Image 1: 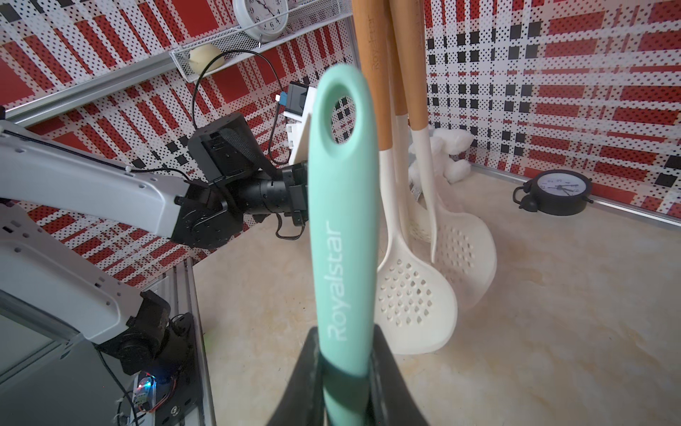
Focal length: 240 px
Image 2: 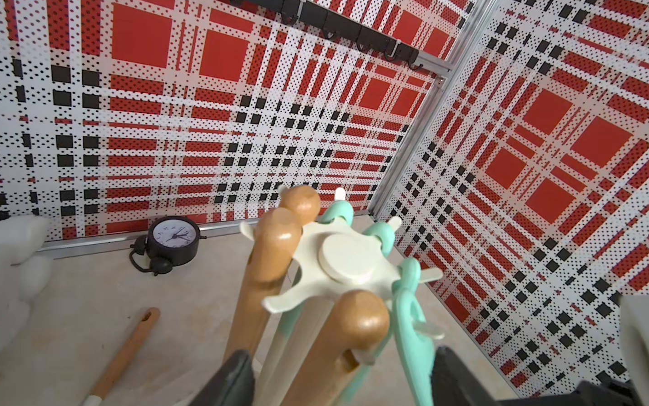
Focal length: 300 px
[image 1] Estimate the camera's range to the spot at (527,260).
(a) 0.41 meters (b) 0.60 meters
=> (a)
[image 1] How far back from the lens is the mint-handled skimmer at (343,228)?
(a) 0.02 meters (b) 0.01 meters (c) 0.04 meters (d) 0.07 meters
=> (d)
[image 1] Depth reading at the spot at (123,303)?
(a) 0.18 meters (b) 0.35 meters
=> (b)
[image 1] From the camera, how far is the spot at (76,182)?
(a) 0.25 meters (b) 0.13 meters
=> (a)
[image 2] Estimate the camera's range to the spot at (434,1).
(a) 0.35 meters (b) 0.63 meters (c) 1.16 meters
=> (b)
